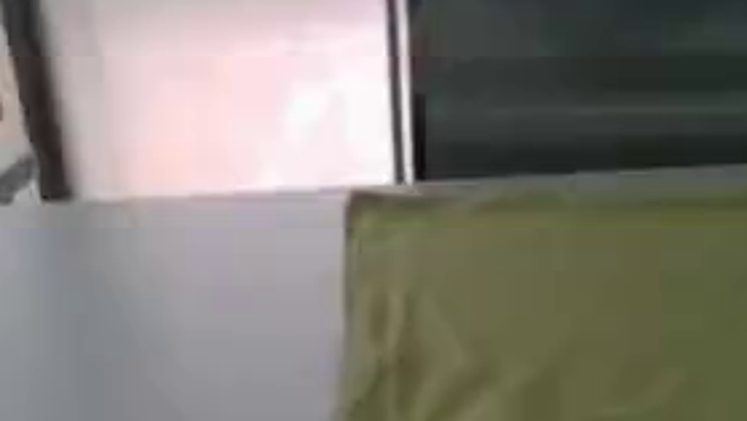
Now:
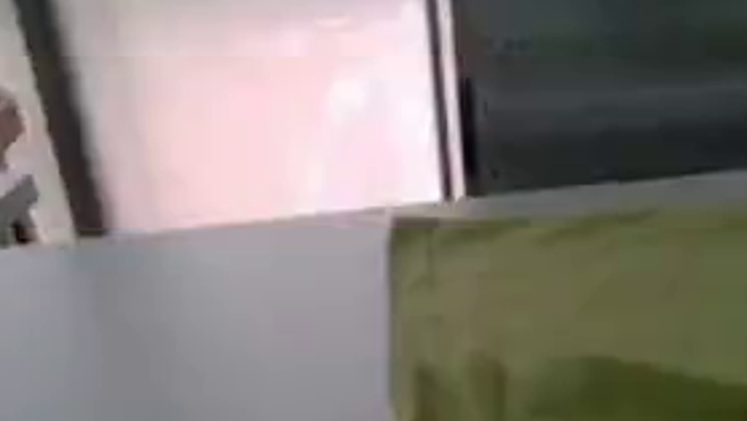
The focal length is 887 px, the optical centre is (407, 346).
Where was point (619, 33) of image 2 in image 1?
[561, 59]
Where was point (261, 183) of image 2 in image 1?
[225, 179]
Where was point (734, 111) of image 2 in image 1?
[654, 133]
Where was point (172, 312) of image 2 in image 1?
[171, 256]
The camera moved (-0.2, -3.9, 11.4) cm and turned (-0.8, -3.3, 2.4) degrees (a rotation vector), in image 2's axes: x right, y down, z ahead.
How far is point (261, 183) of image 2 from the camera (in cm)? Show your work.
In image 1: (225, 179)
Lens distortion: small
With the camera's turn undone = (225, 179) rotated by (0.8, 3.3, -2.4) degrees = (270, 175)
Parallax in x = 270 − 261 = 9 px, too small to triangulate
Depth ≈ 166.6 cm
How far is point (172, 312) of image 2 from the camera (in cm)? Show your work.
In image 1: (171, 256)
Lens distortion: small
With the camera's turn undone = (171, 256) rotated by (0.8, 3.3, -2.4) degrees = (221, 254)
Parallax in y = 254 − 312 = -58 px
Pixels from centre = 254 − 346 = -92 px
Depth = (focal length × move down − pixels from centre × move ahead) ÷ parallax = (887 × (-3.9) − (-92) × 11.4) ÷ (-58) = (-3459.3 − (-1048.8)) ÷ (-58) = -2410.5 ÷ (-58) = 41.6 cm
